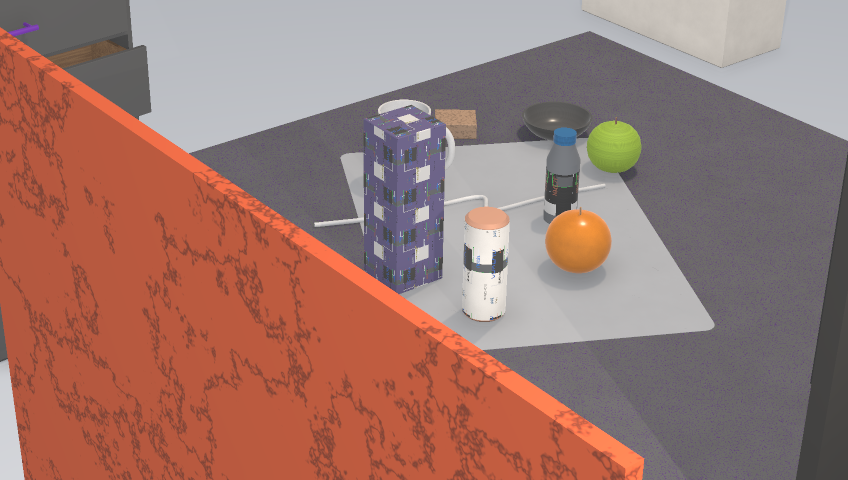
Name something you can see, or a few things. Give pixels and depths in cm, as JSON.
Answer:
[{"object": "bottle", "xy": [561, 175], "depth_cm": 205.8}, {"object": "can", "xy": [485, 264], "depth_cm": 183.6}]

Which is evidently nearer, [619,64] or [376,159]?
[376,159]

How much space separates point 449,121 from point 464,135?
31mm

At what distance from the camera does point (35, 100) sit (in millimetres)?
1864

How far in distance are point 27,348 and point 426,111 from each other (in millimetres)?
642

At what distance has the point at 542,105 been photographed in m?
2.373

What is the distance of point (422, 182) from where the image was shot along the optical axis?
1879 millimetres

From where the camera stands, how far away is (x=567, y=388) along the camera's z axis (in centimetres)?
176.0

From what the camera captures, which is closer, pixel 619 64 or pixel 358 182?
pixel 358 182

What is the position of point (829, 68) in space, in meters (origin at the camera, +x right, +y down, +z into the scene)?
(1.245, -0.527, 4.782)

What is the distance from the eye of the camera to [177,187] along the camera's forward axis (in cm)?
163.1

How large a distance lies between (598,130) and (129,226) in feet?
2.457

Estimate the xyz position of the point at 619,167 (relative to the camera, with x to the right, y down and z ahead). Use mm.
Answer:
(277, -103, 2206)

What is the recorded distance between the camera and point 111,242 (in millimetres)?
1811

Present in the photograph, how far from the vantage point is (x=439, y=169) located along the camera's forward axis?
6.194 feet

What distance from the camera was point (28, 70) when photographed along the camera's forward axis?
185.4 cm

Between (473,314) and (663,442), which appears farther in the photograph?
(473,314)

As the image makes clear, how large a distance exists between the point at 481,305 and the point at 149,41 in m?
3.247
